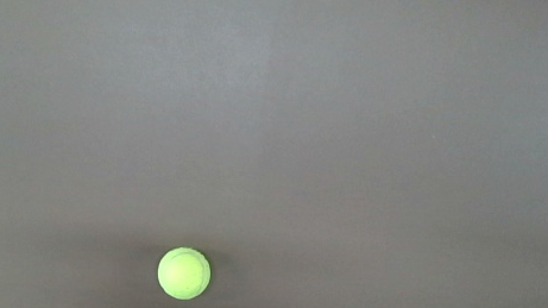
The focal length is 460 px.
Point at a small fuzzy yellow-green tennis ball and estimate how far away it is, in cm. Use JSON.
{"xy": [184, 266], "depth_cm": 56.0}
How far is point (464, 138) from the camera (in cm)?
58.1
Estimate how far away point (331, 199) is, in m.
0.596
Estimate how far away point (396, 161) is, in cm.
58.6
